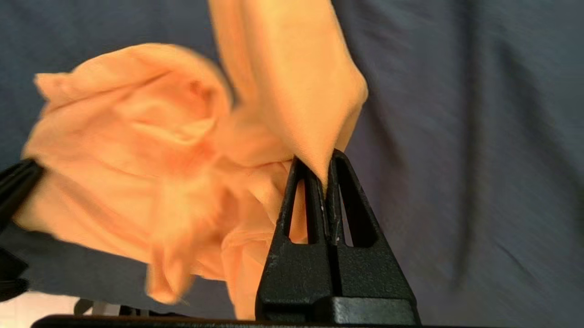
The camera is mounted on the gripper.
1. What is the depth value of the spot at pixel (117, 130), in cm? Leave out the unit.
24.1
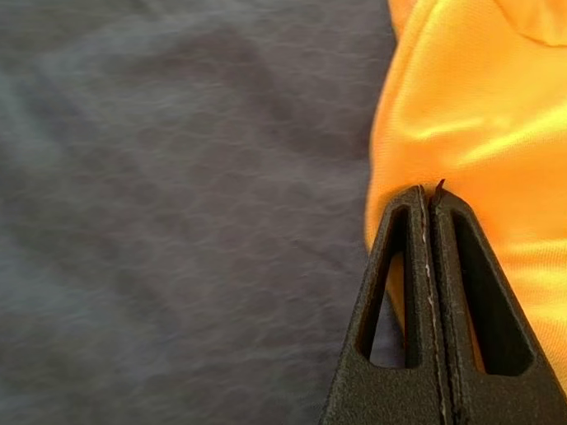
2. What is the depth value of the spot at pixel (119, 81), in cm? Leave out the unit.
14.8
